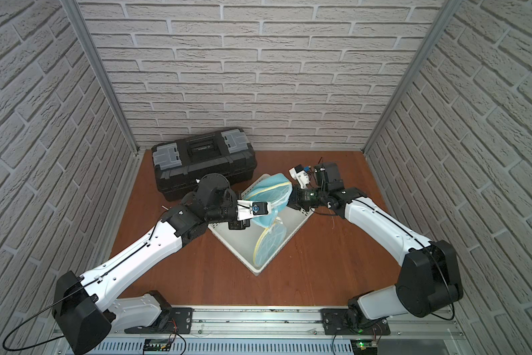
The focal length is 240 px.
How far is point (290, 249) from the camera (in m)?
0.907
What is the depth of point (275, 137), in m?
1.231
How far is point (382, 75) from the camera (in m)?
0.963
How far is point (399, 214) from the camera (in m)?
1.021
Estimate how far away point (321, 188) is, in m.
0.678
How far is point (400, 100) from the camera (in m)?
1.009
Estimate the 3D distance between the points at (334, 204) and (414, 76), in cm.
68.8
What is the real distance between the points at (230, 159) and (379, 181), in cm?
74.4
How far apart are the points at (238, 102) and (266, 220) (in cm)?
56.8
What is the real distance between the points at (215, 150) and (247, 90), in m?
0.289
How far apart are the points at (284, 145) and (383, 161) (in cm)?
46.8
